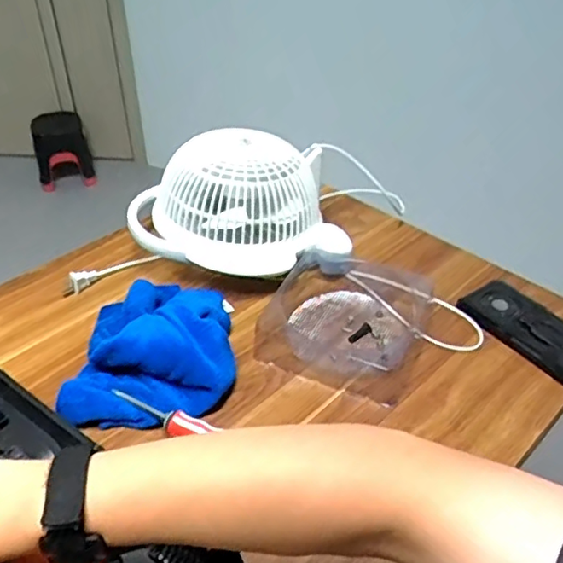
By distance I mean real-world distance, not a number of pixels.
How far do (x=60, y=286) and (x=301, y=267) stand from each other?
0.32 metres

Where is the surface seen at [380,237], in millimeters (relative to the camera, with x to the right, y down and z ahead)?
(156, -69, 944)

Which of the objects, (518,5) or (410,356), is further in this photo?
(410,356)

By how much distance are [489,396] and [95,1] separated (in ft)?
8.44

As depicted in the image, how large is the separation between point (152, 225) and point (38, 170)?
7.021 ft

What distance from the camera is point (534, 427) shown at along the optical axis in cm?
59.3

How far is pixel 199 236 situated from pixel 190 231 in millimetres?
13

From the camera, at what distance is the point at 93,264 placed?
2.713 ft

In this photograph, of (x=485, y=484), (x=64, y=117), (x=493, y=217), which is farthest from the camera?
(x=64, y=117)

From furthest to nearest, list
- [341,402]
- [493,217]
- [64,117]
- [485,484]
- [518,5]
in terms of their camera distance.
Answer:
[64,117] → [493,217] → [341,402] → [518,5] → [485,484]

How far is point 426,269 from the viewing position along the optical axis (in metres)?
0.91

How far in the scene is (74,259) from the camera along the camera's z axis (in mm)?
844

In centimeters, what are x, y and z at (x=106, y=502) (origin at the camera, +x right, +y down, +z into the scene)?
(-9.8, 12.4, 33.8)

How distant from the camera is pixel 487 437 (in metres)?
0.60

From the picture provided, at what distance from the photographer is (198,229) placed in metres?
0.75

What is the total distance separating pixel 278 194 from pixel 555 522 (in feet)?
1.80

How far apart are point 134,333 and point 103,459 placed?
0.26 metres

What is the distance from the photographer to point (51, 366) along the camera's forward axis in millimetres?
669

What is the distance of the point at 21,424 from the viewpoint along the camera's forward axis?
57.1 centimetres

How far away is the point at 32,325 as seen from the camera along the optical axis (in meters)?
0.73

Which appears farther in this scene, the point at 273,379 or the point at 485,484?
the point at 273,379

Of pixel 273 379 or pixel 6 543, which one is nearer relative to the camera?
pixel 6 543

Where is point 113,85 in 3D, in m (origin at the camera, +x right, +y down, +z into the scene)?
(-0.761, -0.889, 2.735)
